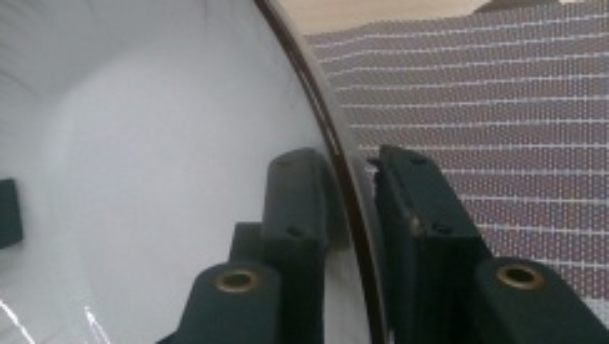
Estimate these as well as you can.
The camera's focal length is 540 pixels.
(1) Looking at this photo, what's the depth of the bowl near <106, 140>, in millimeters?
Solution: 186
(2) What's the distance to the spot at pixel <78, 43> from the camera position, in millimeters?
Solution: 173
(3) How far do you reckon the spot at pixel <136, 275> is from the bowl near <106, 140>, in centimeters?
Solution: 4.8
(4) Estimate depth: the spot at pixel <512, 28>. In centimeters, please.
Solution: 26.9
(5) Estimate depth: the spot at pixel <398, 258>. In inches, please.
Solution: 3.2
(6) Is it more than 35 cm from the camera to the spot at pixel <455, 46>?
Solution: No
